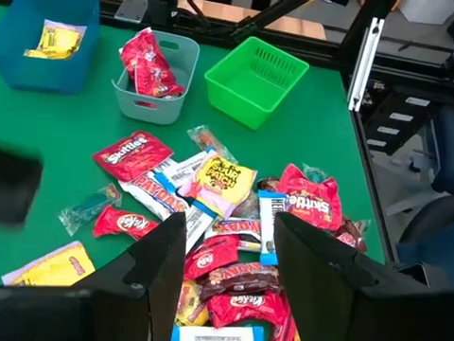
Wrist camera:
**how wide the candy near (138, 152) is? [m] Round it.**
0.08 m.

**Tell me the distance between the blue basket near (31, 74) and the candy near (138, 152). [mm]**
196 mm.

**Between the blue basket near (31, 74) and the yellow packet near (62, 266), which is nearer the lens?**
The yellow packet.

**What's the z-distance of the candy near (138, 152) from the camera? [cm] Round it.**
40 cm.

